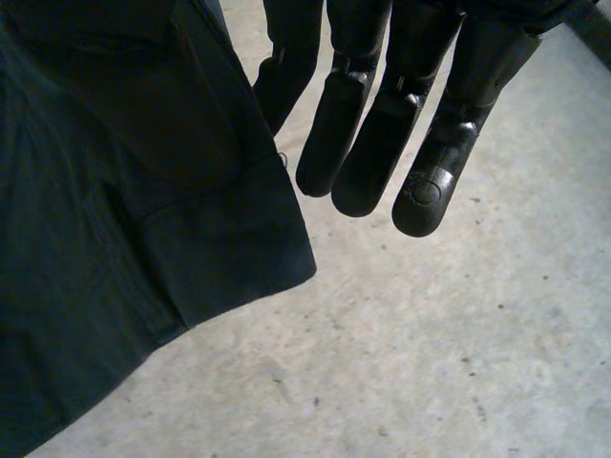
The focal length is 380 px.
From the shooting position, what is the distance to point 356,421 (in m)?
0.560

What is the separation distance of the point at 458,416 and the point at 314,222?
14.58 inches

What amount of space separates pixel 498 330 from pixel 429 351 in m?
0.118

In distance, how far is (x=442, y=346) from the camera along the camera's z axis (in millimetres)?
585

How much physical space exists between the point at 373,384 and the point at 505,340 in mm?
220

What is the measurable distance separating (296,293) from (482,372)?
312mm

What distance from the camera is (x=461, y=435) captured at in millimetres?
553

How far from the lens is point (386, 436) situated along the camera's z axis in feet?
1.818

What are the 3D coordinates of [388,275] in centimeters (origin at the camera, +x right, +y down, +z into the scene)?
(14.1, 8.1, 61.8)

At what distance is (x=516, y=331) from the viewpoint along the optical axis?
591 mm

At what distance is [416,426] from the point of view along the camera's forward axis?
1.828 feet

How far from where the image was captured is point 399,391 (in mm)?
570

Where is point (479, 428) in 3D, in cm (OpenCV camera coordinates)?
(26.5, 30.3, 55.5)

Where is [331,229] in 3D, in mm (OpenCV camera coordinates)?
(50, 6, 636)

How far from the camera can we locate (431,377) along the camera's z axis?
57.4 centimetres

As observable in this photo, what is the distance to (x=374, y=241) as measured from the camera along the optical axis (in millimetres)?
632
